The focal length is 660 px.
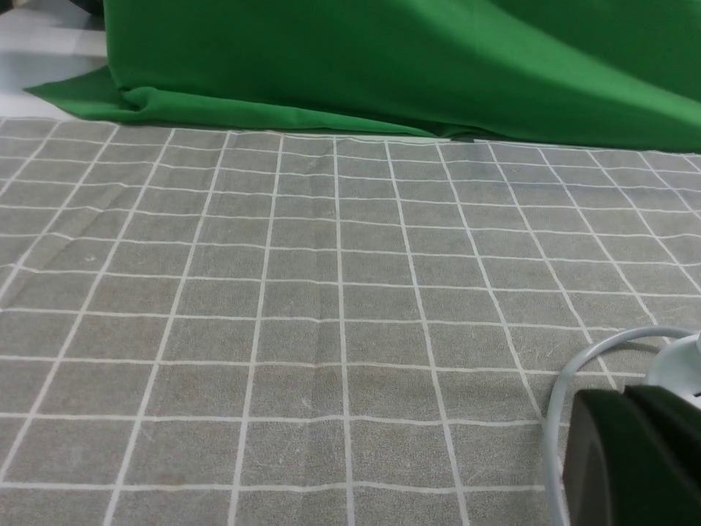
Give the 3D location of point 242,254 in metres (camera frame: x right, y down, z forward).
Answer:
(-0.072, -0.006, 0.442)

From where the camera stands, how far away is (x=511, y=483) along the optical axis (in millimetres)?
292

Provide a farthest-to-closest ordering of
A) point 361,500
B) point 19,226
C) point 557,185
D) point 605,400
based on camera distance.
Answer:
point 557,185 > point 19,226 > point 361,500 > point 605,400

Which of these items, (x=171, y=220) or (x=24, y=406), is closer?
(x=24, y=406)

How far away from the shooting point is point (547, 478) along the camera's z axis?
293 millimetres

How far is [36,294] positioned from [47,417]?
0.107 m

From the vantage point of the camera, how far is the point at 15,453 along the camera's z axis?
11.80 inches

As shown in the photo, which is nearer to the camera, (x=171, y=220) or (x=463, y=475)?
(x=463, y=475)

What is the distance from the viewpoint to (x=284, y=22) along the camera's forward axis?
568mm

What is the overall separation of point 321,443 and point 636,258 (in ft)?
0.896

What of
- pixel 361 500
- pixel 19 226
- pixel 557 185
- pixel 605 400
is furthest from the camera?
pixel 557 185

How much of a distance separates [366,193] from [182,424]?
0.263 meters

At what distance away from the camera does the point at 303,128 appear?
0.622 metres

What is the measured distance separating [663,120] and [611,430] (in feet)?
1.926

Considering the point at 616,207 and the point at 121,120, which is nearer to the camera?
the point at 616,207

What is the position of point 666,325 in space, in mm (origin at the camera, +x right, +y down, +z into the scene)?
(188, 37, 389)

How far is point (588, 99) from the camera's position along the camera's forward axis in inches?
23.31

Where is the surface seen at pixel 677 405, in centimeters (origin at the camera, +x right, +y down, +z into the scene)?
(5.0, 2.2, 10.0)

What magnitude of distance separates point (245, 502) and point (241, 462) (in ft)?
0.072

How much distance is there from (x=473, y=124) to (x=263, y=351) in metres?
0.346

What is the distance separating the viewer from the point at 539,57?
579 millimetres

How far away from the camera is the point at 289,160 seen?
22.48 inches

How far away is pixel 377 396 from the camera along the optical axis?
33.6cm
